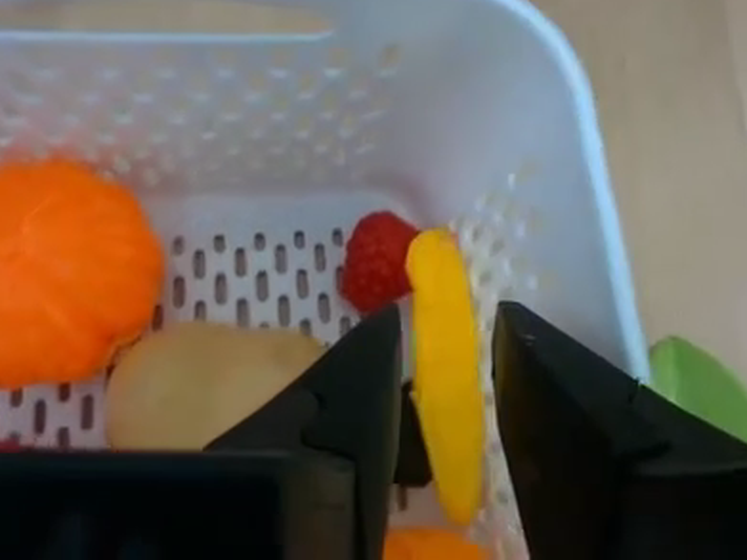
Q: whats the distance to the small red berry at (x=377, y=260) from the gripper fingers
A: 5.1 centimeters
